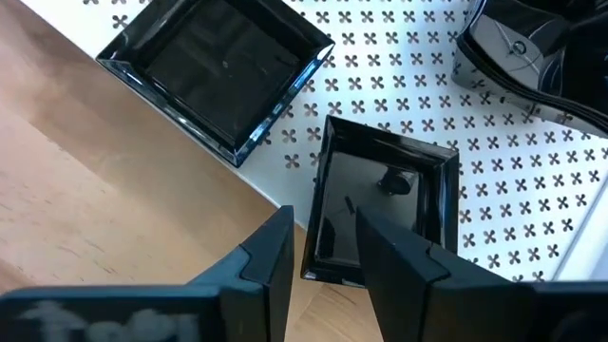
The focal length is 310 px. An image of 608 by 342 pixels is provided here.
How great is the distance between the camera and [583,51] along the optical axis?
0.489 ft

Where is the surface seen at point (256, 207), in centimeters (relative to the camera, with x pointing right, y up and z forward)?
(-2.0, -1.6, 13.2)

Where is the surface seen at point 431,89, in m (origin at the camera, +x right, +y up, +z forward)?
(0.063, 0.039, 0.150)

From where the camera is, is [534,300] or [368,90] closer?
[534,300]

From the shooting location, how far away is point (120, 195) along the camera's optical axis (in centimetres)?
12.5

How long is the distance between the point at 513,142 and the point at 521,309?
14.2cm

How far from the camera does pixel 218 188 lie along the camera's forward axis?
5.17 inches

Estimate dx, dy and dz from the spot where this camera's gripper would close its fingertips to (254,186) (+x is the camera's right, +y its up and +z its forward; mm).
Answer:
(-31, 11, 22)

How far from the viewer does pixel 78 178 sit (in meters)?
0.124

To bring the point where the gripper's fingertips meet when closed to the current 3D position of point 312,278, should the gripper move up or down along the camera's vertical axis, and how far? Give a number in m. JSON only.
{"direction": "down", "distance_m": 0.024}

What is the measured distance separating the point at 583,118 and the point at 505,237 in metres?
0.059

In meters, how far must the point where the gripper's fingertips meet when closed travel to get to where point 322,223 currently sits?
0.021

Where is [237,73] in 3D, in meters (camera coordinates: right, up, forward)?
(-0.026, 0.039, 0.126)

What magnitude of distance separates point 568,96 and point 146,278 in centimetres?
20.6

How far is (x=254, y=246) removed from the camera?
7.4cm

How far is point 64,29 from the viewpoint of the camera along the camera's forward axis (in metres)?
0.128

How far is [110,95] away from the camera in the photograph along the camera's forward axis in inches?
5.10

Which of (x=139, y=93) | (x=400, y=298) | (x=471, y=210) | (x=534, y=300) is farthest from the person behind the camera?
(x=471, y=210)

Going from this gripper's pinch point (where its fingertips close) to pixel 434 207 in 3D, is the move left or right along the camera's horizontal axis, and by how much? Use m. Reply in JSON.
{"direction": "right", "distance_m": 0.047}

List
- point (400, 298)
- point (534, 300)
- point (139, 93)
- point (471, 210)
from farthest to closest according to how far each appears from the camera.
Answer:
point (471, 210) > point (139, 93) > point (400, 298) > point (534, 300)

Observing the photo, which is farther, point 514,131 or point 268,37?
point 514,131

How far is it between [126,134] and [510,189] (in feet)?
0.579

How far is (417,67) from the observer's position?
15.0 cm

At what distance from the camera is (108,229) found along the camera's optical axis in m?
0.123

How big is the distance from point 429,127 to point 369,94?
1.31 inches

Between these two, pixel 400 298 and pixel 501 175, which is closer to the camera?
pixel 400 298

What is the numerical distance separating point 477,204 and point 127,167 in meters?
0.156
